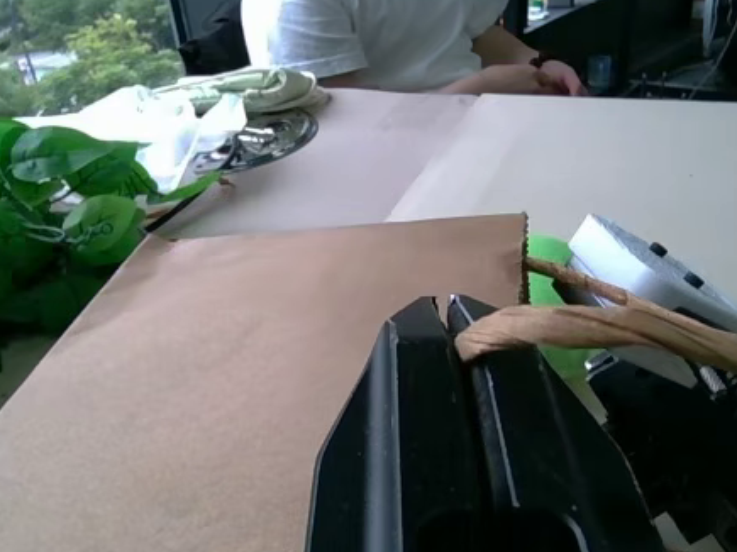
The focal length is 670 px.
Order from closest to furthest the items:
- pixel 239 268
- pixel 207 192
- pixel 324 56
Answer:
pixel 239 268 < pixel 207 192 < pixel 324 56

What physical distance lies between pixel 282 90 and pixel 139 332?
1.749ft

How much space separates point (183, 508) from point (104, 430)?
0.04m

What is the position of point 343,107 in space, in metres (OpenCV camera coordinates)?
(-0.027, -0.183, 0.735)

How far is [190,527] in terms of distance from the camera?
0.14 meters

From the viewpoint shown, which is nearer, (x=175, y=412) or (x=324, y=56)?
(x=175, y=412)

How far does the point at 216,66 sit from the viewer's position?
87.5cm

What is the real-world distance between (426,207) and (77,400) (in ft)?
1.16

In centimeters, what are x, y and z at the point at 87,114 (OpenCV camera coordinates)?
(-29.8, -17.1, 71.8)

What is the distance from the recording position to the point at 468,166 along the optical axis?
0.55m

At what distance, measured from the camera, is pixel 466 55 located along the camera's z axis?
0.99m

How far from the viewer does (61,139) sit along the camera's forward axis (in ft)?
1.40

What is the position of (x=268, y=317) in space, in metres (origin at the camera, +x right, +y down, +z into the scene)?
(-0.027, 0.012, 0.182)

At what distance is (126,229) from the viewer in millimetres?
439

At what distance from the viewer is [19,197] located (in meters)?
0.42

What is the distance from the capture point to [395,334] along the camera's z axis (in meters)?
0.08

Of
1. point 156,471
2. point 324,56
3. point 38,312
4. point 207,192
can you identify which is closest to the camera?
point 156,471

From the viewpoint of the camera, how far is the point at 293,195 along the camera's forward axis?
0.55 m

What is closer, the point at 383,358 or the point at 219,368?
the point at 383,358

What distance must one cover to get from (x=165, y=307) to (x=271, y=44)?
74.3 centimetres

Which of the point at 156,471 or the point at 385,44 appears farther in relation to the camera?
the point at 385,44

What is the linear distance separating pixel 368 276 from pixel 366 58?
0.80m

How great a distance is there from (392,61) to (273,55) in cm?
17.3
